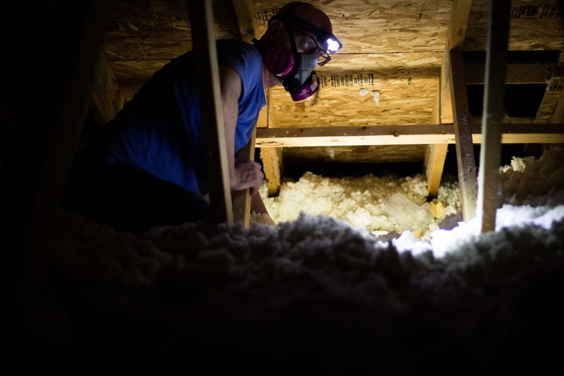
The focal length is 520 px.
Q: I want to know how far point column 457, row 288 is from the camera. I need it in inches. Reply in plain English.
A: The distance from the camera to point column 457, row 288 is 46.8 in.
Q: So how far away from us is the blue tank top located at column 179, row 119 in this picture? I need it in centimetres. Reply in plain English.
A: In this image, the depth of the blue tank top located at column 179, row 119 is roughly 171.5 cm.
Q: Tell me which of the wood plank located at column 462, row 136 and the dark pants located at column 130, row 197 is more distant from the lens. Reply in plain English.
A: Of the wood plank located at column 462, row 136 and the dark pants located at column 130, row 197, the more remote from the camera is the wood plank.
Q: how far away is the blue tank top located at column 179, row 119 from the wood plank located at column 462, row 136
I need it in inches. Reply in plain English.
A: The distance of the wood plank located at column 462, row 136 from the blue tank top located at column 179, row 119 is about 47.5 in.
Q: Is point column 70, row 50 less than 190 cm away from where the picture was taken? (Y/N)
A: Y
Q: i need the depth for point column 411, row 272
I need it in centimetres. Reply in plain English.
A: Relative to the camera, point column 411, row 272 sits at a depth of 125.6 cm.
